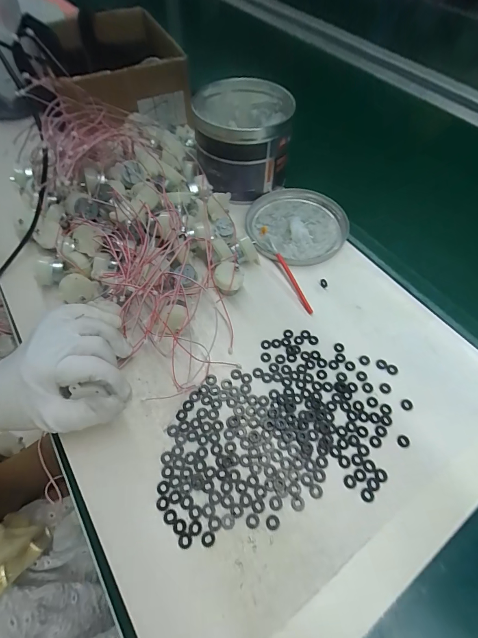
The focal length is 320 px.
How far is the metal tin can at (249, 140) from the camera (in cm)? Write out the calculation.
Opposite edges: (241, 77), (241, 203)
Actual size ≈ 17.4 cm
Apparent size = 203 − 77 = 126 px
Distance = focal length × actual size ÷ apparent size = 320 × 17.4 ÷ 126 = 44.2 cm
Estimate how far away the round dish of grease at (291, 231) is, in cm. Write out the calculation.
Opposite edges: (244, 227), (349, 227)
Actual size ≈ 13.8 cm
Apparent size = 349 − 244 = 105 px
Distance = focal length × actual size ÷ apparent size = 320 × 13.8 ÷ 105 = 42.1 cm
